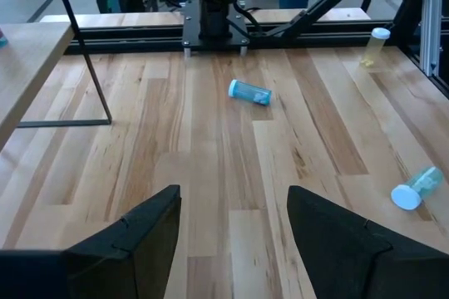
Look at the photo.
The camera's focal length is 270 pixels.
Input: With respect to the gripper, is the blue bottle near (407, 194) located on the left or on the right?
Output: Right
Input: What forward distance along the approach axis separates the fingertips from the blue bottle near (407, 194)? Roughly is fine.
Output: 16 cm
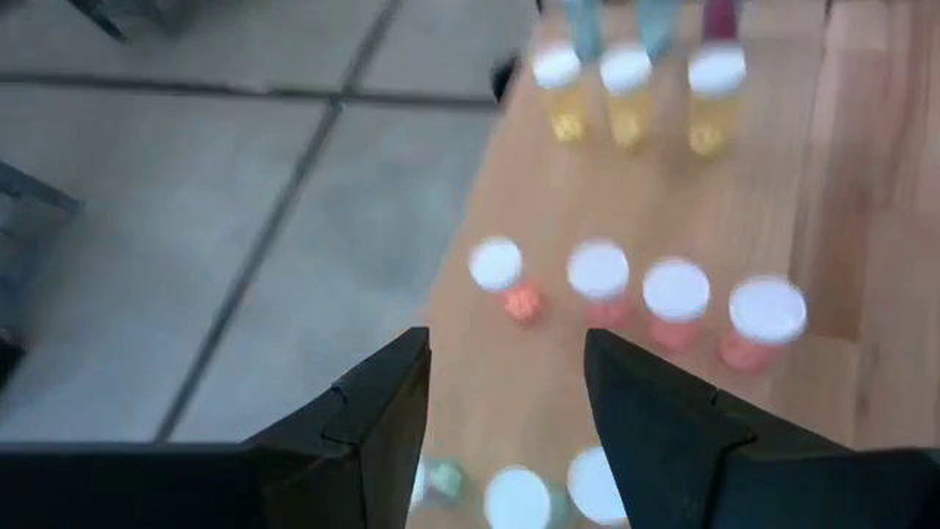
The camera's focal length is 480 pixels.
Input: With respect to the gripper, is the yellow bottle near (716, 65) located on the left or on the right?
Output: Right
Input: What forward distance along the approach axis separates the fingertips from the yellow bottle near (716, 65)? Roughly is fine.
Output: 17 cm
